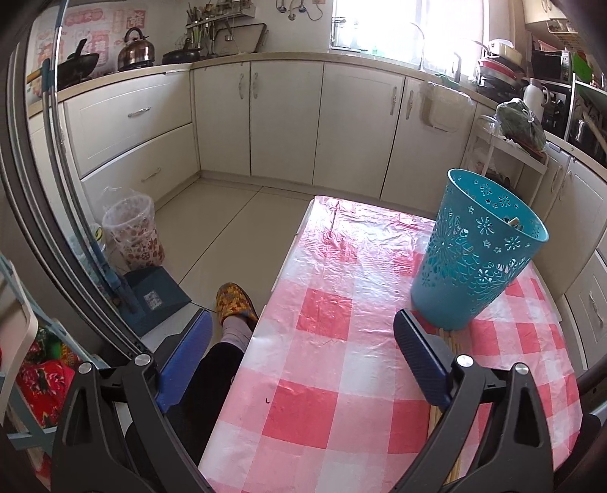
1. Checking: how far is pixel (379, 269) from my camera right now?
11.9 inches
2. What's the straight distance from the tiled floor at (224, 224) over to the bag-lined bin at (131, 231)?
18.7 inches
3. Which one is more distant from the lens: pixel (177, 357) or the patterned slipper at (235, 302)?
the patterned slipper at (235, 302)
4. The blue dustpan at (155, 300) or the tiled floor at (224, 224): which one is farther away from the camera?
the tiled floor
